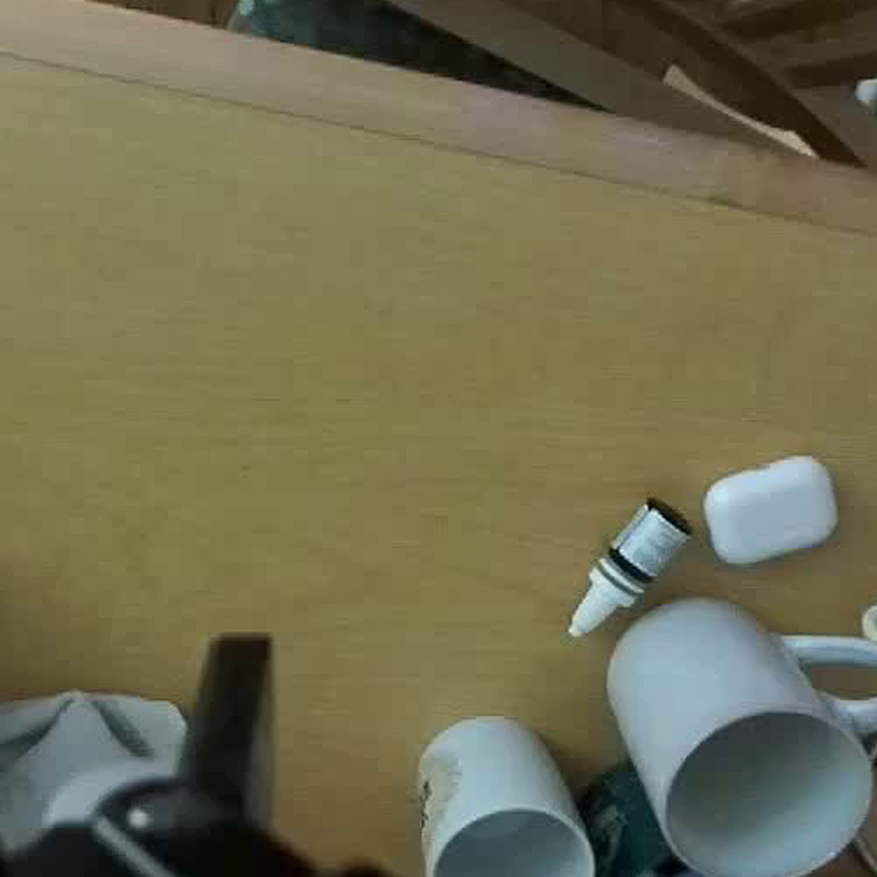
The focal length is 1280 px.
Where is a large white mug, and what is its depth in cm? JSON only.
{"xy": [706, 699], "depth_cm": 52.6}
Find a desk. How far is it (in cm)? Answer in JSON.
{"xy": [226, 359], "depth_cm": 54.6}
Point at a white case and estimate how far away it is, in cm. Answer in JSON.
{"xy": [769, 508], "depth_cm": 57.5}
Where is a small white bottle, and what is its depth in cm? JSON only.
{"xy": [641, 550], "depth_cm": 57.8}
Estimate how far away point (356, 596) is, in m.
0.604
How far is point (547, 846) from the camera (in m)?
0.613
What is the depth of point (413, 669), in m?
0.623
